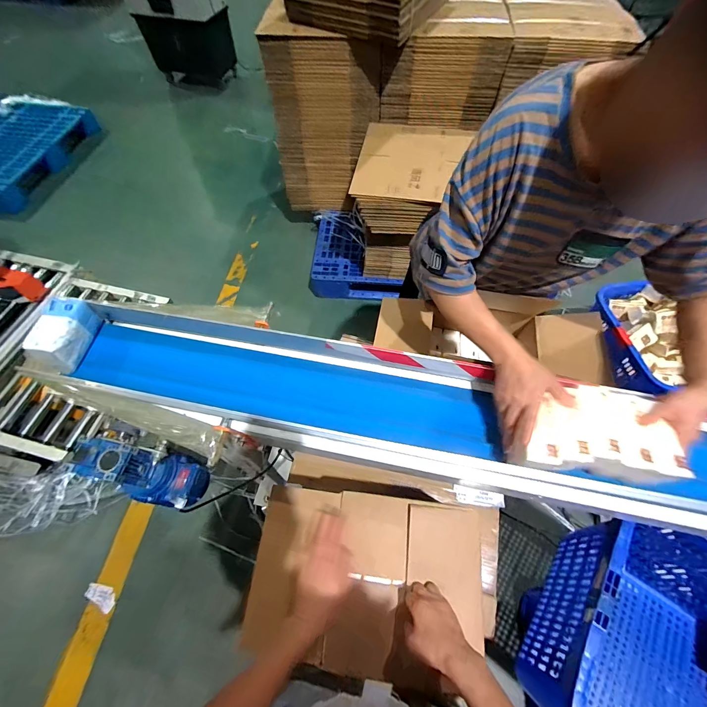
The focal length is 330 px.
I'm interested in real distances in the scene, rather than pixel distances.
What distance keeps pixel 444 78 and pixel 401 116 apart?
0.208m

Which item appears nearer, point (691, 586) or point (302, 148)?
point (691, 586)

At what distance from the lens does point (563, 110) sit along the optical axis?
0.424m

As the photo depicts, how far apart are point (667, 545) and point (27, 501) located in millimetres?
1942

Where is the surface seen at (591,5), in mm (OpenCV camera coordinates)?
(938, -1374, 1294)

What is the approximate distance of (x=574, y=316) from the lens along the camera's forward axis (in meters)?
0.791

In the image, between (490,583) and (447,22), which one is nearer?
(490,583)

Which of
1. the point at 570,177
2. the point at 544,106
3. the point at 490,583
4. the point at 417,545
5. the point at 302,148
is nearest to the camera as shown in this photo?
the point at 544,106

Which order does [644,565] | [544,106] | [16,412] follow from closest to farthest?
[544,106] → [644,565] → [16,412]

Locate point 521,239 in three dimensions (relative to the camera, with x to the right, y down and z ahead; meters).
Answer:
(0.287, -0.195, 0.561)

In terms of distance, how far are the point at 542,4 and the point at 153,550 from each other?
2.520 meters

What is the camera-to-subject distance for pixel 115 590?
108.7 cm

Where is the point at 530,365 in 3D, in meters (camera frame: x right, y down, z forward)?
(0.289, 0.019, 0.535)

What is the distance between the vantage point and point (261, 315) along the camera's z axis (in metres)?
0.676

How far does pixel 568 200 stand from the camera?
1.640 feet

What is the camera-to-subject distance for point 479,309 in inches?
22.61

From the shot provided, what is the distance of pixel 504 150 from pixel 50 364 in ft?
2.743

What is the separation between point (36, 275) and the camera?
1.121 meters

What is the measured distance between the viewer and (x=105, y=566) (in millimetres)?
1127

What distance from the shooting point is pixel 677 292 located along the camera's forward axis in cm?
57.7

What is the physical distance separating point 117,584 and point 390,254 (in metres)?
1.624

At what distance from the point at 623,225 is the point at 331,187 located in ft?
4.870

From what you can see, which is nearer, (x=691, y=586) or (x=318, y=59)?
(x=691, y=586)
